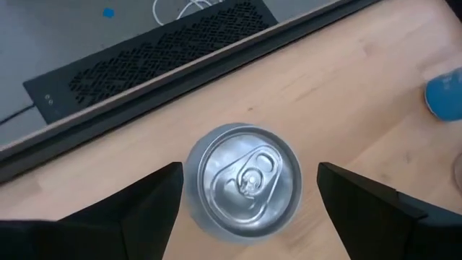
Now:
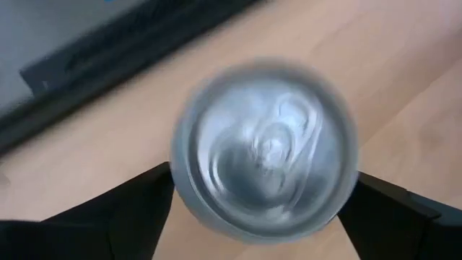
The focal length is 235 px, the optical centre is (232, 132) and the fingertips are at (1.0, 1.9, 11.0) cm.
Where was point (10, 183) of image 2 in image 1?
[42, 189]
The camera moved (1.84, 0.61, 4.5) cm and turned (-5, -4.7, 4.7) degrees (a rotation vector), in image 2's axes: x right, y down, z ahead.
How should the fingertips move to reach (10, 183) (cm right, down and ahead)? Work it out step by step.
Same point in image 1: (42, 189)
Lens distortion: small
Without the rotation = (42, 189) rotated by (5, 4.7, -4.7) degrees = (79, 178)
Disparity in x = 79 - 10 = 69 px
Pixels from centre = 79 - 232 = -153 px
Depth = (focal length × move right - pixels from centre × move ahead) / disparity = (235 × 1.84 - (-153) × 4.5) / 69 = (432.4 - (-688.5)) / 69 = 1120.9 / 69 = 16.2 cm
Right of the camera ≈ -15.6 cm
Down from the camera ≈ 3.6 cm
Offset = (right, down, depth) - fingertips = (-15.6, 3.6, 16.2) - (1.0, 1.9, 11.0) = (-16.6, 1.7, 5.2) cm
Between the fingers? no
